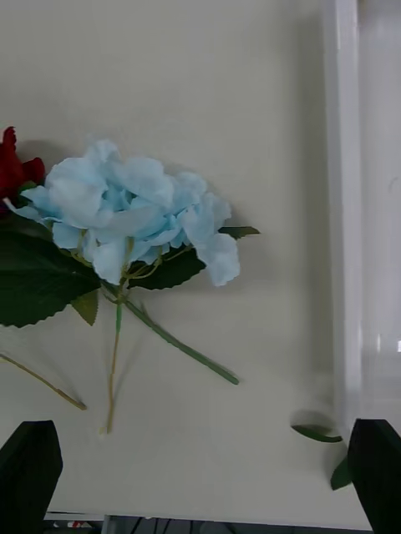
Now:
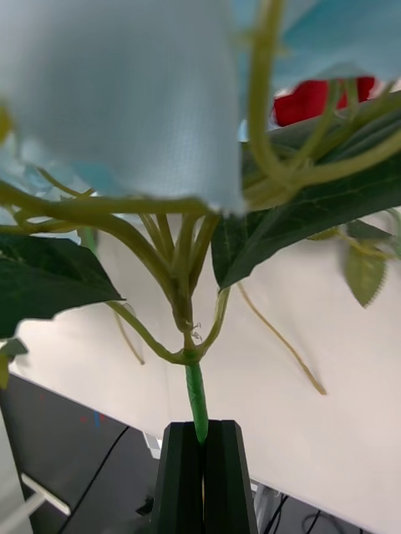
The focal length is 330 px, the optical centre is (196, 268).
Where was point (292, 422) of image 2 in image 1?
[70, 442]
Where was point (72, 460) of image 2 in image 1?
out of view
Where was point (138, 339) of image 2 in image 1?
out of view
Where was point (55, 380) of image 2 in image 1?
out of view
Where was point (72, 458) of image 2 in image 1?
out of view
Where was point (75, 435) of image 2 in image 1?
out of view
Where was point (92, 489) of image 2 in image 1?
out of view
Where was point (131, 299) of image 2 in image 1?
out of view
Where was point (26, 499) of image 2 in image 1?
out of view
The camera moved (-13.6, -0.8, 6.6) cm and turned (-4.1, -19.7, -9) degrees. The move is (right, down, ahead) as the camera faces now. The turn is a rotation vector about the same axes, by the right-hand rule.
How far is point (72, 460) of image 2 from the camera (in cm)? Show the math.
Same point in image 1: out of view, so can't triangulate
Estimated depth: about 222.1 cm
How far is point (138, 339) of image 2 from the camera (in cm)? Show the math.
Same point in image 1: out of view, so can't triangulate
Estimated depth: about 43.6 cm
